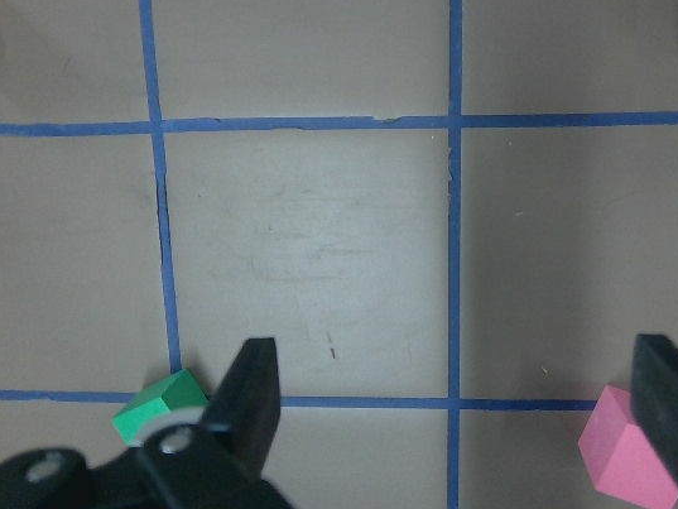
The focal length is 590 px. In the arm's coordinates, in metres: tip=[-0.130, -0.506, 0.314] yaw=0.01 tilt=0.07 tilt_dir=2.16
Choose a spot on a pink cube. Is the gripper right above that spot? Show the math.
Pink cube: at (626, 471)
Spot straight below the gripper: (450, 194)
Offset right in the picture ≈ 0.129 m
Offset up in the picture ≈ -0.200 m
Picture right, in the arm's axes = (cos(yaw), sin(yaw)) = (cos(0.01), sin(0.01)) = (1.000, 0.010)
Picture up, in the arm's axes = (-sin(yaw), cos(yaw)) = (-0.010, 1.000)
Move = offset right × picture right + offset up × picture up = 0.129 × (1.000, 0.010) + (-0.200) × (-0.010, 1.000) = (0.131, -0.199) m
Goal = tip + move = (-0.130, -0.506) + (0.131, -0.199) = (0.001, -0.705) m
Length of the move = √(0.131² + (-0.199)²) = 0.238 m
Lined up (within 0.02 m)? 0.238 ≥ 0.02, so no
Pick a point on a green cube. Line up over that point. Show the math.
Green cube: at (176, 393)
Spot straight below the gripper: (450, 194)
Offset right in the picture ≈ -0.227 m
Offset up in the picture ≈ -0.162 m
Picture right, in the arm's axes = (cos(yaw), sin(yaw)) = (cos(0.01), sin(0.01)) = (1.000, 0.010)
Picture up, in the arm's axes = (-sin(yaw), cos(yaw)) = (-0.010, 1.000)
Move = offset right × picture right + offset up × picture up = -0.227 × (1.000, 0.010) + (-0.162) × (-0.010, 1.000) = (-0.225, -0.164) m
Goal = tip + move = (-0.130, -0.506) + (-0.225, -0.164) = (-0.355, -0.670) m
Length of the move = √((-0.225)² + (-0.164)²) = 0.278 m
Lined up to begin with (within 0.02 m)? 0.278 ≥ 0.02, so no
